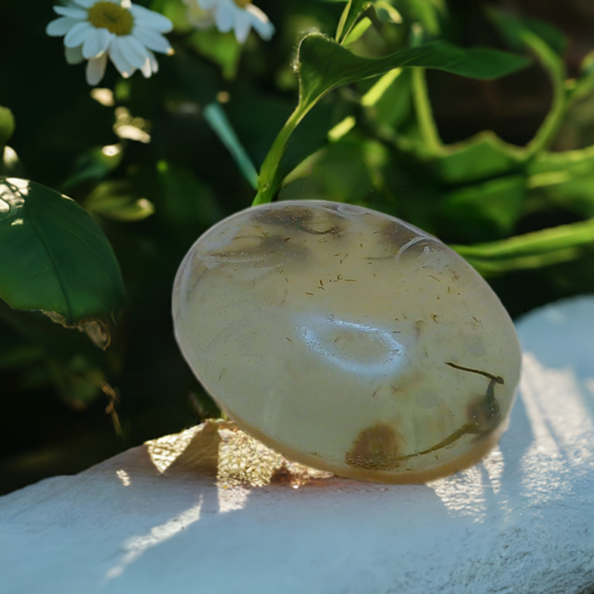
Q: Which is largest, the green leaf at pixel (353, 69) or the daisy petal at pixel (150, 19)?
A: The green leaf is bigger in reality.
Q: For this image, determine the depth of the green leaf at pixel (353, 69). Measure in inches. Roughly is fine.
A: That's 8 inches.
